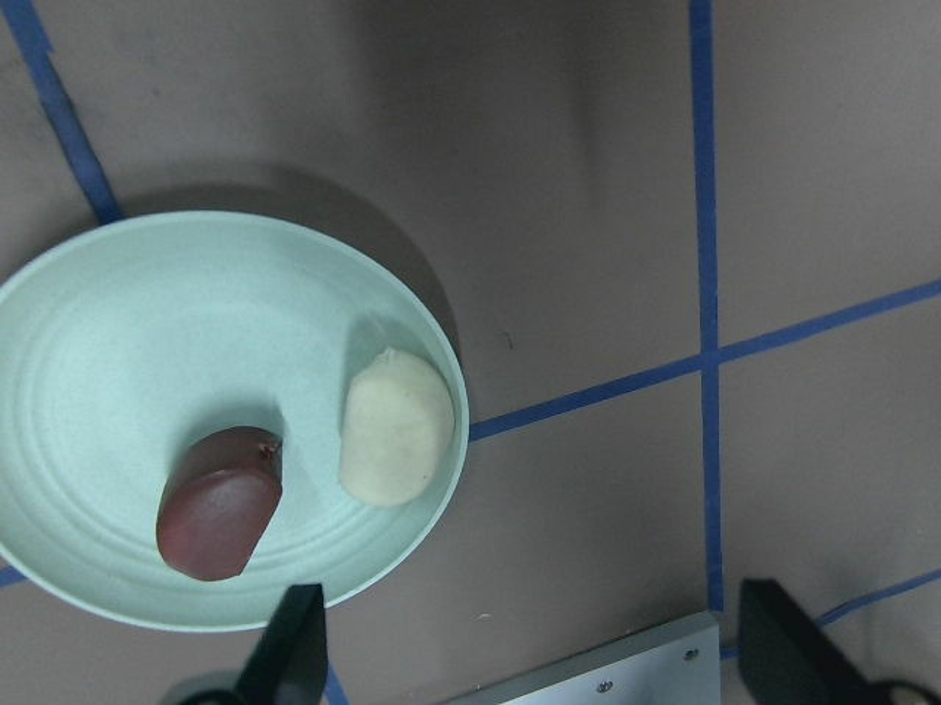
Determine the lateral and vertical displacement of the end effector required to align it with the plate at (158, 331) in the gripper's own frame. 13.8 cm to the left / 5.5 cm up
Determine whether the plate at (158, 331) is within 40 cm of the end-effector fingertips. yes
